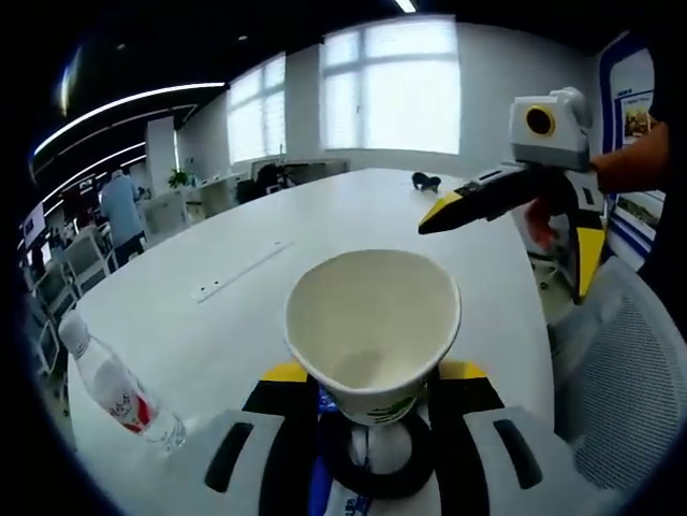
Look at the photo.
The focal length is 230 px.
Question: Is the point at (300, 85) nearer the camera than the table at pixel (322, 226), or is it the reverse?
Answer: the table at pixel (322, 226)

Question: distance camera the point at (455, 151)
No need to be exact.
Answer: roughly 7 ft

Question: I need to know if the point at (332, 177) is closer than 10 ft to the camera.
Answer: yep

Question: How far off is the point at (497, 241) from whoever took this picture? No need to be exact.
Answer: roughly 2 ft

